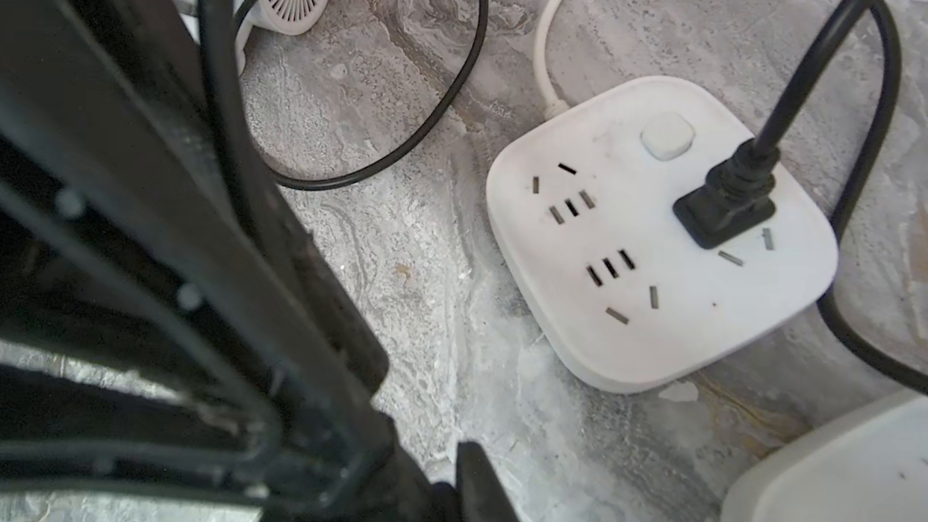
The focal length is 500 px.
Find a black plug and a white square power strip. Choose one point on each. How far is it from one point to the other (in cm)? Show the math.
Black plug: at (722, 209), depth ≈ 15.8 cm
White square power strip: at (642, 306), depth ≈ 16.8 cm
Gap in the image plane ≈ 3.7 cm
Depth gap = 16.8 − 15.8 = 1.0 cm
Straight-line distance = √(gap in the image plane² + depth gap²) = √(3.7² + 1.0²) = 3.8 cm
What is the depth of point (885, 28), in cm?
21.4
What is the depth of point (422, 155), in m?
0.252
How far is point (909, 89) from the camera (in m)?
0.204
